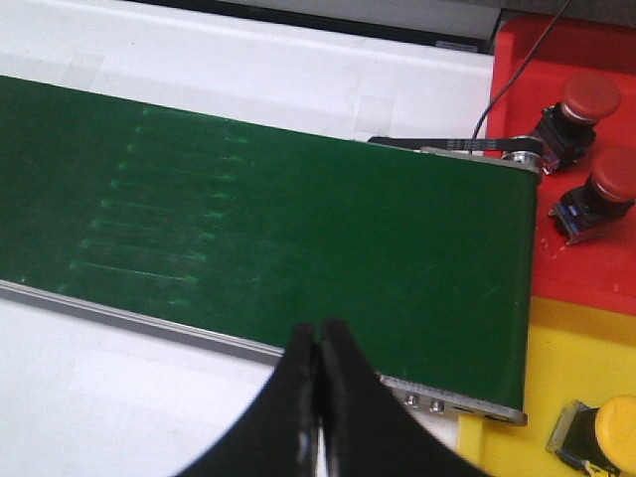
Judge whether the surface at (288, 452) lies more than 0.09 m away from the camera. Reply YES or NO. NO.
Tell me the distance from the viewpoint to the surface at (326, 229). (in m) Number only. 0.307
The surface at (326, 229) from the surface at (382, 208), distance in m? Number only. 0.038
From this vantage point, how far off is the surface at (256, 429) in m? Number only. 0.071
At what distance from the camera does the surface at (382, 208) appear in m? Number only. 0.311
